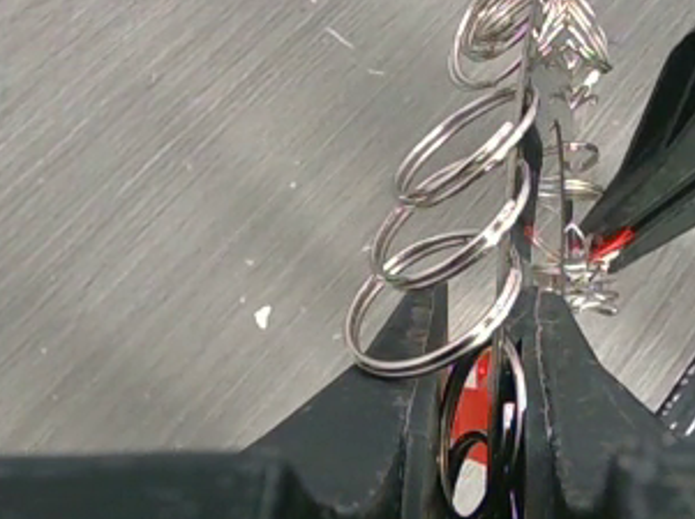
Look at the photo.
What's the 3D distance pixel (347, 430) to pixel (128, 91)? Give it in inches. 15.7 in
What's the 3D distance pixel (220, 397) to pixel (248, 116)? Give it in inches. 5.5 in
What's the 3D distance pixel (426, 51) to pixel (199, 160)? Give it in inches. 5.4 in
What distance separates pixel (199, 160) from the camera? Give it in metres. 0.460 m
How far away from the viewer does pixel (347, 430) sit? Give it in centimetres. 8.8 cm
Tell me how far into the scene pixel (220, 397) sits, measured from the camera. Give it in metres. 0.444 m
